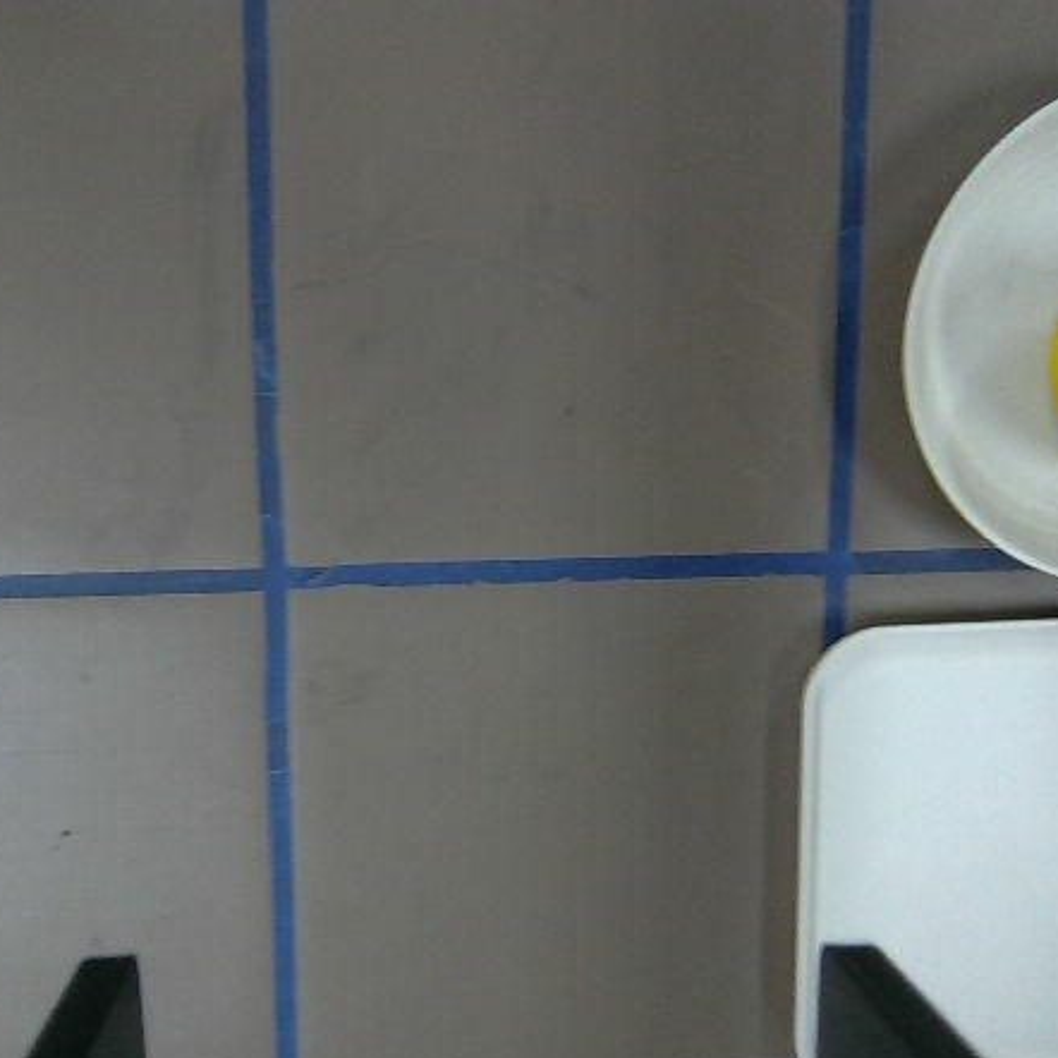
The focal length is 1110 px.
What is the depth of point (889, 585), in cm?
47.2
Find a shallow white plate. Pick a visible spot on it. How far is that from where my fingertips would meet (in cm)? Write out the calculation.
Where the fingertips would meet: at (472, 975), depth ~ 16.0 cm
Shallow white plate: at (1052, 209), depth ~ 44.5 cm
Forward = object depth - fingertip depth = 44.5 - 16.0 = 28.5 cm
Right of the fingertips ~ 25.4 cm
Down from the fingertips ~ -20.4 cm
Total distance = sqrt(forward**2 + right**2 + down**2) = sqrt(28.5**2 + 25.4**2 + (-20.4)**2) = 43.3 cm
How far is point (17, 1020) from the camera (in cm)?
50.0
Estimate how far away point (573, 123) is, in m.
0.441
